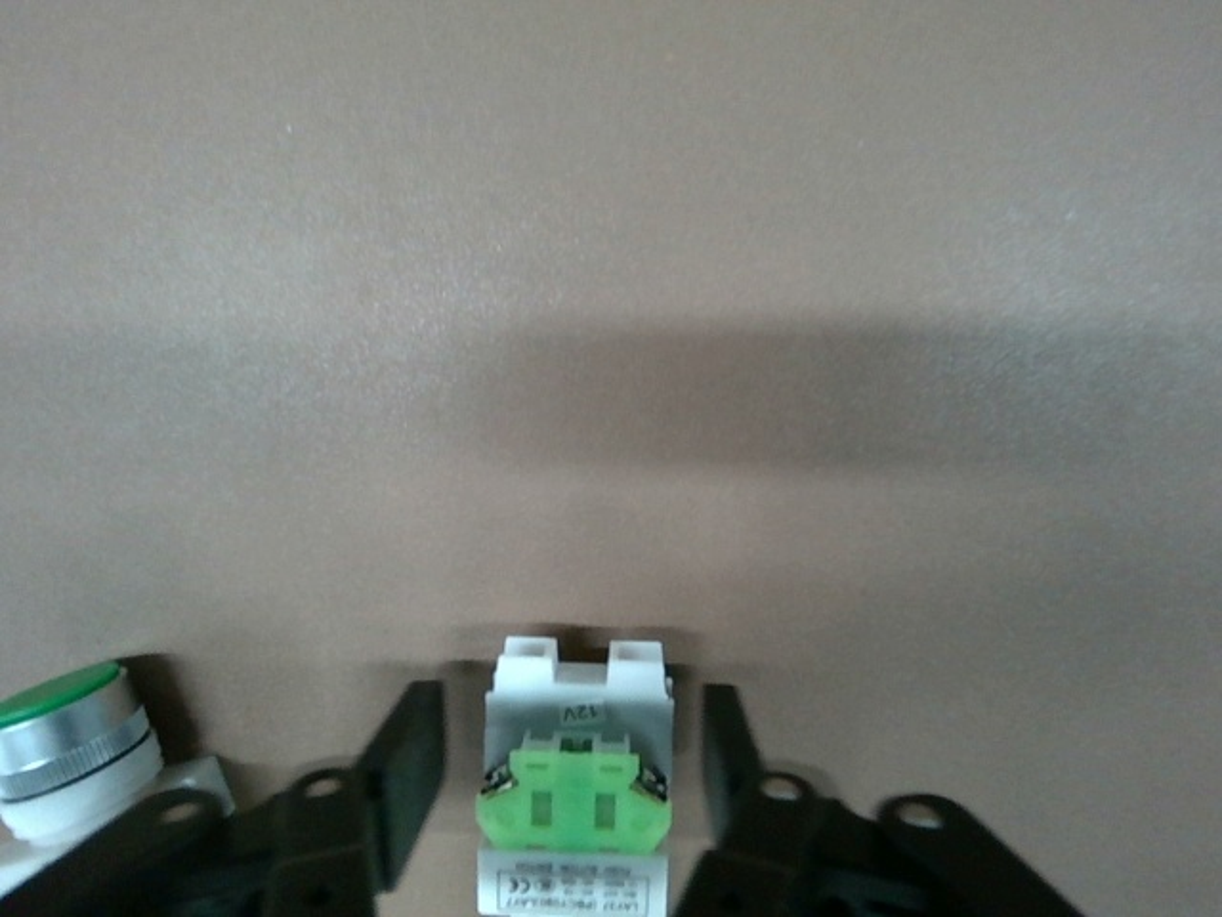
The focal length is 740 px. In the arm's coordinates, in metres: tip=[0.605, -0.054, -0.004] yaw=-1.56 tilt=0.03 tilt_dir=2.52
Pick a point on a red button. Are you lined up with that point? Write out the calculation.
Red button: at (575, 803)
Spot straight below the gripper: (570, 746)
Error right in the picture ≈ 0.003 m
Error up in the picture ≈ 0.004 m
Picture right, in the arm's axes = (cos(yaw), sin(yaw)) = (cos(-1.56), sin(-1.56)) = (0.011, -1.000)
Picture up, in the arm's axes = (-sin(yaw), cos(yaw)) = (1.000, 0.011)
Move = error right × picture right + error up × picture up = 0.003 × (0.011, -1.000) + 0.004 × (1.000, 0.011) = (0.004, -0.003) m
Target = tip + move = (0.605, -0.054) + (0.004, -0.003) = (0.609, -0.057) m
Length of the move = √(0.004² + (-0.003)²) = 0.005 m
Lined up (within 0.02 m)? 0.005 < 0.02, so yes
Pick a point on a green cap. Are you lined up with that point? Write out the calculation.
Green cap: at (63, 740)
Spot straight below the gripper: (570, 746)
Error right in the picture ≈ -0.097 m
Error up in the picture ≈ 0.013 m
Picture right, in the arm's axes = (cos(yaw), sin(yaw)) = (cos(-1.56), sin(-1.56)) = (0.011, -1.000)
Picture up, in the arm's axes = (-sin(yaw), cos(yaw)) = (1.000, 0.011)
Move = error right × picture right + error up × picture up = -0.097 × (0.011, -1.000) + 0.013 × (1.000, 0.011) = (0.012, 0.097) m
Target = tip + move = (0.605, -0.054) + (0.012, 0.097) = (0.617, 0.043) m
Length of the move = √(0.012² + 0.097²) = 0.098 m
Lined up (within 0.02 m)? 0.098 ≥ 0.02, so no
